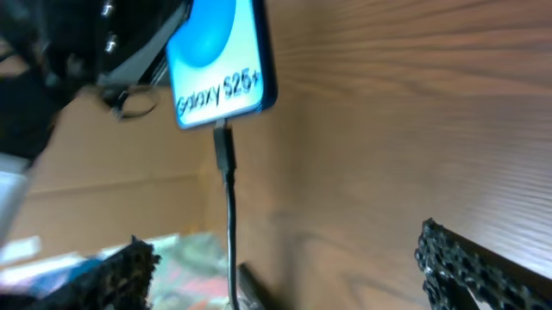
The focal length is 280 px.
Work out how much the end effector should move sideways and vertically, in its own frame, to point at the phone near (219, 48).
left by 1.0 inches / up by 2.4 inches
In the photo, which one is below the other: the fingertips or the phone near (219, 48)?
the fingertips
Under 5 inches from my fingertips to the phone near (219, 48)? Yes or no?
yes
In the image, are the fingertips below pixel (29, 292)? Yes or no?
no
